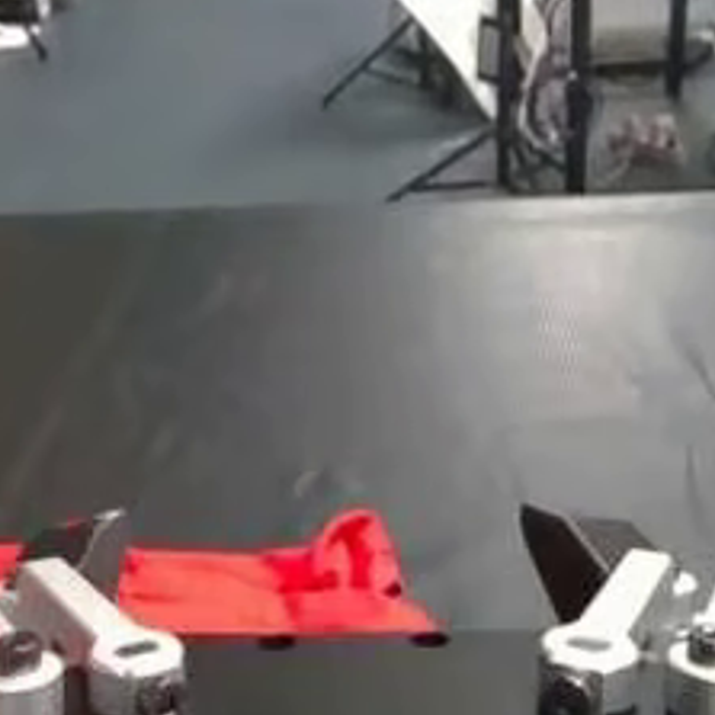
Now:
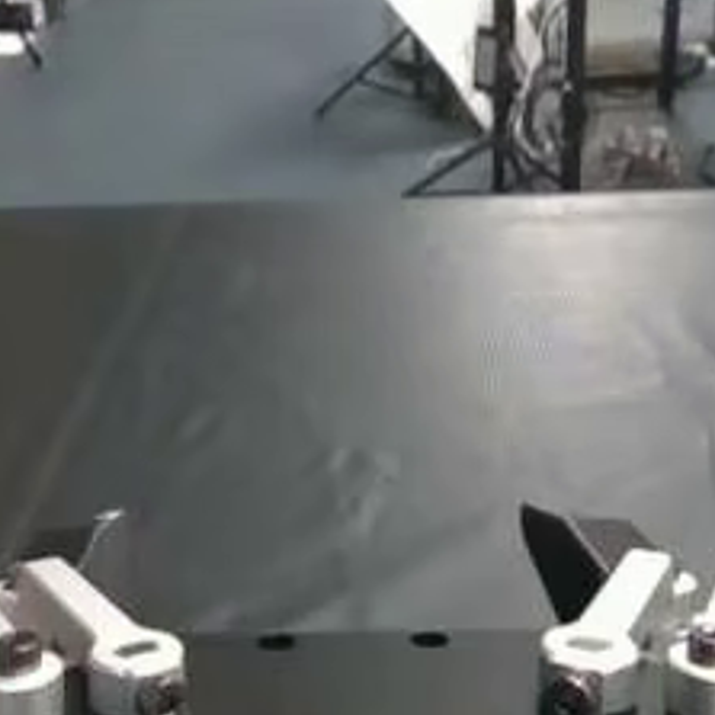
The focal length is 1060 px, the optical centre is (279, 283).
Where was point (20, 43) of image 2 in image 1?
[25, 35]
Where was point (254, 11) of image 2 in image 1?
[260, 0]
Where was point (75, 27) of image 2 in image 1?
[80, 18]
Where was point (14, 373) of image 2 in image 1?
out of view
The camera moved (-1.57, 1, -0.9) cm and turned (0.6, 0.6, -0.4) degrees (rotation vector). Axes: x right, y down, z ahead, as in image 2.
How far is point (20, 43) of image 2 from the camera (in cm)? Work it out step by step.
Match in image 1: (25, 35)
Lens distortion: small
Without the rotation = (25, 35) rotated by (-0.6, -0.6, 0.4) degrees = (16, 44)
Shift in x = 16 − 20 = -4 px, too small to triangulate
Depth by eye ≈ 455.8 cm
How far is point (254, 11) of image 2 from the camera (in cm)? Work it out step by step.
Match in image 1: (260, 0)
Lens distortion: small
Without the rotation = (260, 0) rotated by (-0.6, -0.6, 0.4) degrees = (251, 12)
Shift in x = 251 − 254 = -3 px, too small to triangulate
Depth by eye ≈ 492.2 cm
